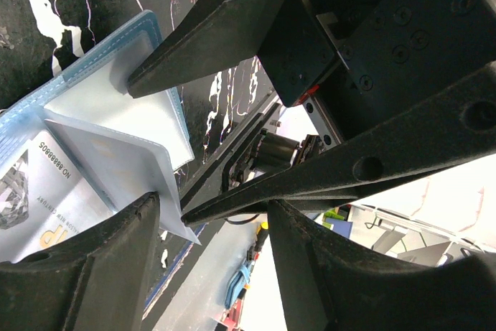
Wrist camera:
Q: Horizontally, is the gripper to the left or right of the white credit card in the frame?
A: right
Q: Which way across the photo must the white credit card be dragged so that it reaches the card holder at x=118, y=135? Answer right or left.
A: right
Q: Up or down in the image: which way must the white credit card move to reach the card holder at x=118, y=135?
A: up
